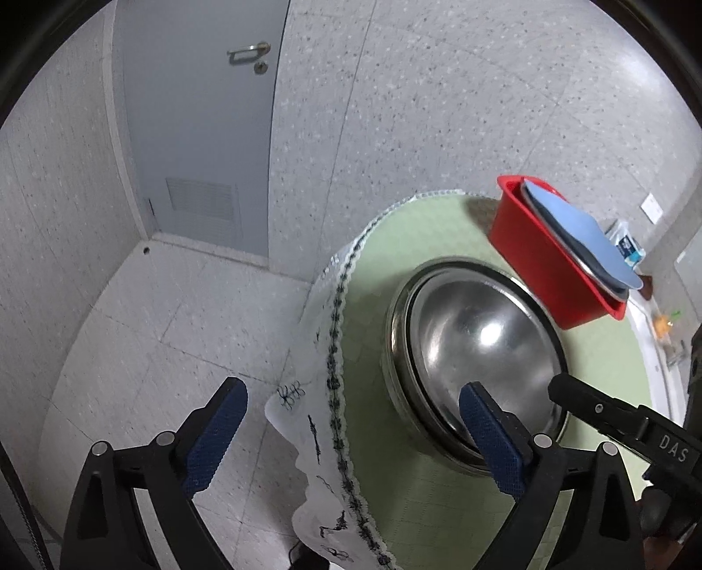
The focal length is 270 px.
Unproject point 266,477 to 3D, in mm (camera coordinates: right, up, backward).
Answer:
(-324, -657, -850)

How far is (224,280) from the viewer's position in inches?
52.06

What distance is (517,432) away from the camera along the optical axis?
7.0 centimetres

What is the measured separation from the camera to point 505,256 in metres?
0.311

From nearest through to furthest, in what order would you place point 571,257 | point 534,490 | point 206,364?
point 534,490 → point 571,257 → point 206,364

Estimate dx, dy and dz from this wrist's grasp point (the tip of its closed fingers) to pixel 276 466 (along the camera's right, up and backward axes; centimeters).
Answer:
(-28.6, -58.4, -75.0)

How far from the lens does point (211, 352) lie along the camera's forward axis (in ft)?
3.634

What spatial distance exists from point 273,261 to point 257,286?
0.152 meters

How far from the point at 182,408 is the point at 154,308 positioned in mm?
561

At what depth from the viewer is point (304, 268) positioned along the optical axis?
1.347m

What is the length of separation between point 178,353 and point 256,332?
39.9cm

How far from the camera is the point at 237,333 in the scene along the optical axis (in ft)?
3.889

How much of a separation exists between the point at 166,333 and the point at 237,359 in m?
0.414

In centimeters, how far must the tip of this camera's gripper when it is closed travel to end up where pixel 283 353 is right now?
110.4

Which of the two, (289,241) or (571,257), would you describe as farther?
(289,241)

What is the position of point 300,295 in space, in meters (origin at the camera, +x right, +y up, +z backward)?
(-0.256, 0.048, -1.366)

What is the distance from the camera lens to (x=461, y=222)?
342mm

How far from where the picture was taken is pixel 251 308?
1.270 m

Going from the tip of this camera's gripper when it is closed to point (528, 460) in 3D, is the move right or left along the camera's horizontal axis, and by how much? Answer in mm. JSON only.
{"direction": "right", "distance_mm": 52}

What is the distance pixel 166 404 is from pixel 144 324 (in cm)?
44.7

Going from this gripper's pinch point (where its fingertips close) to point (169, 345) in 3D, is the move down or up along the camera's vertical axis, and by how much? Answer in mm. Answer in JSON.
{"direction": "down", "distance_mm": 160}

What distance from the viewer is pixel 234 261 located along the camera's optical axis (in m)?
1.396

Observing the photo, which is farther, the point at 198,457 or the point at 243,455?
the point at 243,455

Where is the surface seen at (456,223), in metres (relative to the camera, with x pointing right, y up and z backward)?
(0.143, 0.110, -0.339)

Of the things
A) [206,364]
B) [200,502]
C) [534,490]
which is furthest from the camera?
[206,364]

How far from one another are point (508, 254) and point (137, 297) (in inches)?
63.70
